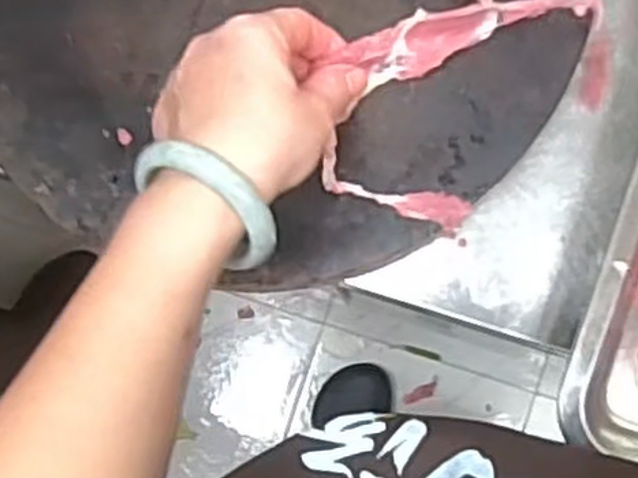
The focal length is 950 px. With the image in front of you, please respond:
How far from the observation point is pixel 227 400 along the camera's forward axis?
1.297 metres

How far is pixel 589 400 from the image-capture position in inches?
17.58

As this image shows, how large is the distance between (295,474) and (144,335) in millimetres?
83

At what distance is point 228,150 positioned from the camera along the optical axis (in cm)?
38.0

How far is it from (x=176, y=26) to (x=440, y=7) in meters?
0.129

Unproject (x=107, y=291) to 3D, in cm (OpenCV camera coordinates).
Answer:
(-8.1, 2.0, 35.7)

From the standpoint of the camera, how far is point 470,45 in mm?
470

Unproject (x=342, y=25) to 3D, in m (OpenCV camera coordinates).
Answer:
(0.010, -0.103, 0.479)

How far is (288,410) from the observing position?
128.6 cm

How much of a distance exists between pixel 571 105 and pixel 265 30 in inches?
7.14

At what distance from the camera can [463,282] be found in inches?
19.79

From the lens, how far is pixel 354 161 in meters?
0.469

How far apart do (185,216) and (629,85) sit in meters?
0.258

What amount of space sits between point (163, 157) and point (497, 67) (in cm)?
17.9

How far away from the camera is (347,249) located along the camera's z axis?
18.31 inches

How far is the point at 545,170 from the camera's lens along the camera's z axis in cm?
50.4

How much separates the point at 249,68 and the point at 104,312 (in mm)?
119

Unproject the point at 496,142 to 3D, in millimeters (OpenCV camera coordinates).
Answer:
(83, -44, 467)
